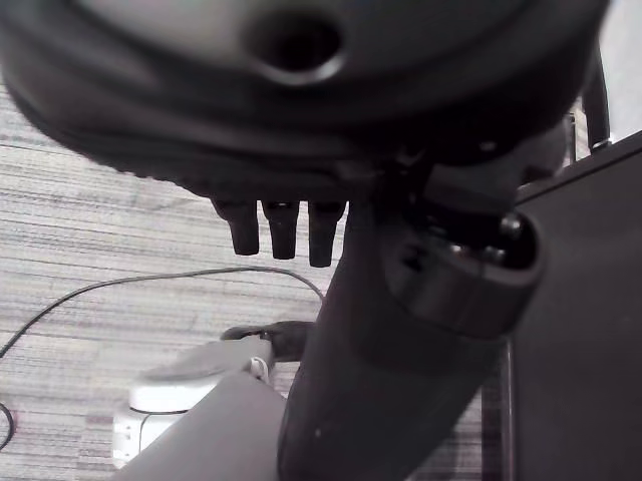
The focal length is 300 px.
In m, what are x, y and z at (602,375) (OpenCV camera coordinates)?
(0.271, 0.120, 0.292)

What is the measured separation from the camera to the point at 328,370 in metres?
0.082

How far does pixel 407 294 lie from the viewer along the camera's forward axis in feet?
0.205

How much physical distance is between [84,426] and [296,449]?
2.050ft

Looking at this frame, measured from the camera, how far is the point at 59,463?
508mm

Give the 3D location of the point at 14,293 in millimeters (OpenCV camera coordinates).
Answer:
(-529, 71, 516)

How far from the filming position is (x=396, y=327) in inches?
2.60

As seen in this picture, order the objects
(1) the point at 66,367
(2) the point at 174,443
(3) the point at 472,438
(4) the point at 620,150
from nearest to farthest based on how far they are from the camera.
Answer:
(2) the point at 174,443, (4) the point at 620,150, (1) the point at 66,367, (3) the point at 472,438

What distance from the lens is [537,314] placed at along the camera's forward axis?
380 mm

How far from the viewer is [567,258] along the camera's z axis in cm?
34.2

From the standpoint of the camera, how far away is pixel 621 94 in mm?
716

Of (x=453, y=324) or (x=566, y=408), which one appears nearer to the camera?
(x=453, y=324)

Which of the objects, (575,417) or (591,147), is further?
(591,147)

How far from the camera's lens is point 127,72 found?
46mm

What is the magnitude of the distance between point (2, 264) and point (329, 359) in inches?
27.69

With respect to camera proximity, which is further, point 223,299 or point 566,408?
point 223,299

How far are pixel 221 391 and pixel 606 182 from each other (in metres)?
0.400

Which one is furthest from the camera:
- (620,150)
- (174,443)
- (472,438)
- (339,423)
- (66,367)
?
(472,438)

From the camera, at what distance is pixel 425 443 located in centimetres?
8.1

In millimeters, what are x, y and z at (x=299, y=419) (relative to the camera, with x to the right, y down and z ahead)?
(-7, 54, 98)

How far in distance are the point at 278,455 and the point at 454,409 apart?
8.3cm

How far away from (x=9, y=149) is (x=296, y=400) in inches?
28.95

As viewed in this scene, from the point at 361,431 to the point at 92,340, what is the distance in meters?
0.618
